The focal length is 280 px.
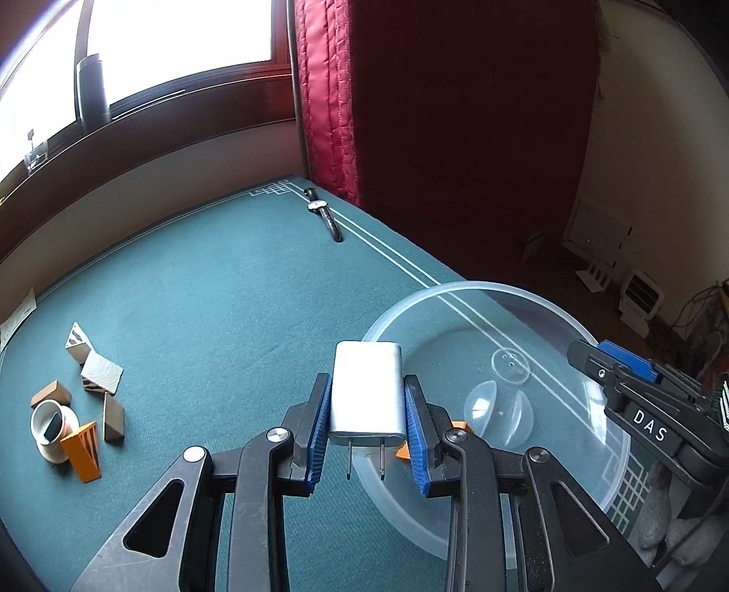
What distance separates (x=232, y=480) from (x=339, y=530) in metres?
0.11

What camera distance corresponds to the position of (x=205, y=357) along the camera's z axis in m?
0.21

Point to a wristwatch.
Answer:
(325, 217)

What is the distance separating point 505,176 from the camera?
0.62 m

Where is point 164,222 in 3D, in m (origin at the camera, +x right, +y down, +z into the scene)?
(-0.374, -0.159, 0.409)

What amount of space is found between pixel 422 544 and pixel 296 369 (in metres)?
0.16

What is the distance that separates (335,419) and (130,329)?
0.934 ft

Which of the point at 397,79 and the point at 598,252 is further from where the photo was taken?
the point at 598,252

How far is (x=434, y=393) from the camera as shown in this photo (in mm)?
199

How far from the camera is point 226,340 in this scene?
230 millimetres

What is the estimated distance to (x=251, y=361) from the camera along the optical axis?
216 millimetres

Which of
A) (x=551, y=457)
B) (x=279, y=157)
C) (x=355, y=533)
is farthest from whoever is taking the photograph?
(x=279, y=157)

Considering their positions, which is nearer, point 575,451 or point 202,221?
point 575,451

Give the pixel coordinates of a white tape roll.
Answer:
(50,426)

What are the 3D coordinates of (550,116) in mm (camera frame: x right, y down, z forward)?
(641, -663, 637)

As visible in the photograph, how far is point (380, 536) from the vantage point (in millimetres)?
126

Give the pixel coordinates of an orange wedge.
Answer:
(83, 451)

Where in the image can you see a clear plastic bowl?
(588, 478)

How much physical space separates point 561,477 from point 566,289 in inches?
68.60

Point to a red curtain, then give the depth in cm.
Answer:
[447,114], 39.5 cm

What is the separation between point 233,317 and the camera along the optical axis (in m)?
0.25

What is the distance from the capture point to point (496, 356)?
0.22m

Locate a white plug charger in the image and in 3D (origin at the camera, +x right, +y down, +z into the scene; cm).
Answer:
[367,392], at (0.1, 3.2, 10.4)
